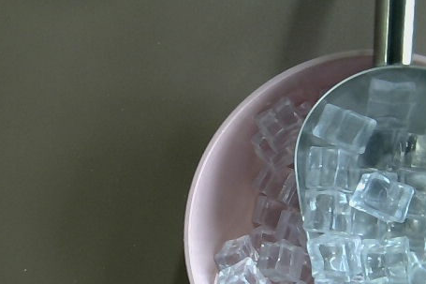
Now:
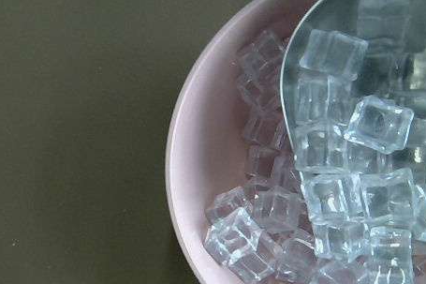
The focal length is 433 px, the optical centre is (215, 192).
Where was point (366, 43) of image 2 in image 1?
[374, 122]
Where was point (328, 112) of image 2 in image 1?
[336, 179]
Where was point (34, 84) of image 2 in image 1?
[58, 120]
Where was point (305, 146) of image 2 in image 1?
[313, 208]
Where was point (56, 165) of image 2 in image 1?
[73, 197]
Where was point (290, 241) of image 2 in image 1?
out of view
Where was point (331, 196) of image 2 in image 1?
[334, 255]
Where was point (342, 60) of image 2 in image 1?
[352, 134]
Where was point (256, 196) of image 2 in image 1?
[262, 245]
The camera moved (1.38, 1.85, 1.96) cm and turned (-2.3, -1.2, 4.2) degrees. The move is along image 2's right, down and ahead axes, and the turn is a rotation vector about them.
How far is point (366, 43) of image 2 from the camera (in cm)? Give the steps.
Match in image 1: (374, 122)
Lens distortion: small
Corrected for the turn = (374, 122) rotated by (2.3, 1.2, -4.2) degrees = (379, 91)
Shift in y = 91 - 43 = 48 px
Pixels from centre = 91 - 192 = -101 px
Depth = (focal length * move down - pixels from centre * move ahead) / shift = (433 * 1.85 - (-101) * 1.96) / 48 = (801.05 - (-197.96)) / 48 = 999.01 / 48 = 20.8 cm
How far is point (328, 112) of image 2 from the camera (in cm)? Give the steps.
Match in image 1: (336, 179)
Lens distortion: small
Corrected for the turn = (336, 179) rotated by (2.3, 1.2, -4.2) degrees = (344, 152)
Shift in y = 152 - 112 = 40 px
Pixels from centre = 152 - 192 = -40 px
Depth = (focal length * move down - pixels from centre * move ahead) / shift = (433 * 1.85 - (-40) * 1.96) / 40 = (801.05 - (-78.4)) / 40 = 879.45 / 40 = 22.0 cm
